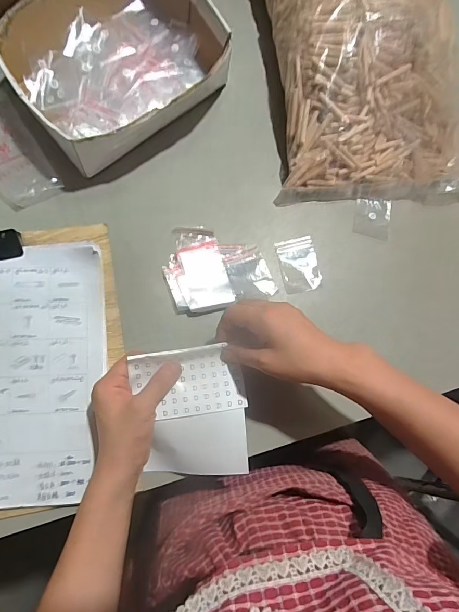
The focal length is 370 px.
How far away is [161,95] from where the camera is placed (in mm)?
505

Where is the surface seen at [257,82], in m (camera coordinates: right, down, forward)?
(0.038, -0.299, 0.553)

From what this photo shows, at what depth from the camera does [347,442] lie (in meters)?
0.539

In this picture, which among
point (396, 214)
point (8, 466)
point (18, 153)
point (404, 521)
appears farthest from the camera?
point (396, 214)

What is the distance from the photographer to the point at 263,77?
55.7 centimetres

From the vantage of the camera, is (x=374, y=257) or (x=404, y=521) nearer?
(x=404, y=521)

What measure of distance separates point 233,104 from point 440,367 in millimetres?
450

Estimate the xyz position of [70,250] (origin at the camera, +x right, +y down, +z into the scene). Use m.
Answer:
(-0.187, -0.060, 0.446)

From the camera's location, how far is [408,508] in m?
0.357

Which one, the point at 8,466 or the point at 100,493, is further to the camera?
the point at 8,466

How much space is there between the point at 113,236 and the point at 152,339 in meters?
0.138

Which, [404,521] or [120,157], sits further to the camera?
[120,157]

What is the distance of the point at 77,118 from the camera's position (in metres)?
0.480

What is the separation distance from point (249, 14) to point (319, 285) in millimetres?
400

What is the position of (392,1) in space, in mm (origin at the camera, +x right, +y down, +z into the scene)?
(189, -346, 480)

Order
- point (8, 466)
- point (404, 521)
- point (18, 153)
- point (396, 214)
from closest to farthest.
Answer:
point (404, 521)
point (8, 466)
point (18, 153)
point (396, 214)

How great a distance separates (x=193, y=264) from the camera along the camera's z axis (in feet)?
1.536

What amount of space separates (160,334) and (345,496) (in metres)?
0.271

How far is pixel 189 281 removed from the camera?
0.461 metres

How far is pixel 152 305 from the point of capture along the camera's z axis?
0.458 m

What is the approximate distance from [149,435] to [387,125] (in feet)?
1.574

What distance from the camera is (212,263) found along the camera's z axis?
475 mm

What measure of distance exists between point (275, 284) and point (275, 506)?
265 millimetres
